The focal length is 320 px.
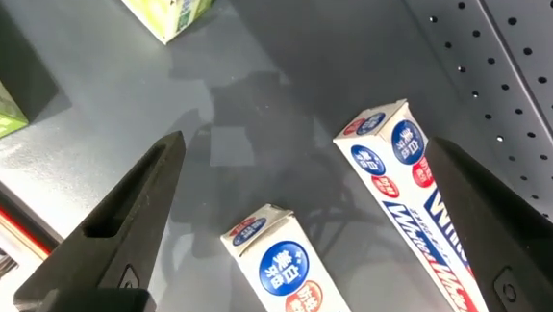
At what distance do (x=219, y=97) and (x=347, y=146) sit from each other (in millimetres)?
91

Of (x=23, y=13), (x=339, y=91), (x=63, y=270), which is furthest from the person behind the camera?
(x=339, y=91)

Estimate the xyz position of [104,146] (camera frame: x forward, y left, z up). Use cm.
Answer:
(17.4, 9.4, 0.5)

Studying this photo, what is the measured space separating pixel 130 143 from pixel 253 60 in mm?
91

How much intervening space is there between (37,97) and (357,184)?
20.1 cm

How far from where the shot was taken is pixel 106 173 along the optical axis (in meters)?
0.174

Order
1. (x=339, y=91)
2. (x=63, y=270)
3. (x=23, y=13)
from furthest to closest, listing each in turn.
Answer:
(x=339, y=91) → (x=23, y=13) → (x=63, y=270)

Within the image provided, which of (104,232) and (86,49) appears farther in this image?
(86,49)

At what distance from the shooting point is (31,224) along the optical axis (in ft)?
0.537

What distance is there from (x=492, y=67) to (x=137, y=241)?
279 millimetres

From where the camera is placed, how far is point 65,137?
16.7 centimetres

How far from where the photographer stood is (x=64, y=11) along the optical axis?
0.548ft

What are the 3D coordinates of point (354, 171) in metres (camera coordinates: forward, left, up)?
(0.232, -0.058, -0.012)

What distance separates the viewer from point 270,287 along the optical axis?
0.155 meters

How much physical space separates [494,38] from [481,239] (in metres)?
0.208

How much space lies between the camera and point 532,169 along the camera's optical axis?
0.280 meters

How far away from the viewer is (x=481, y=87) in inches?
10.32

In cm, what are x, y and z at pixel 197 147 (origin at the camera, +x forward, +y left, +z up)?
(19.2, 4.8, 0.5)

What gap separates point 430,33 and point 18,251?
0.319 meters

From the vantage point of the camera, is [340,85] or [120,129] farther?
[340,85]

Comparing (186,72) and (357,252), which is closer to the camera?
(186,72)

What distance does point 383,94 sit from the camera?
0.806 feet

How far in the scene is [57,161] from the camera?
166 millimetres
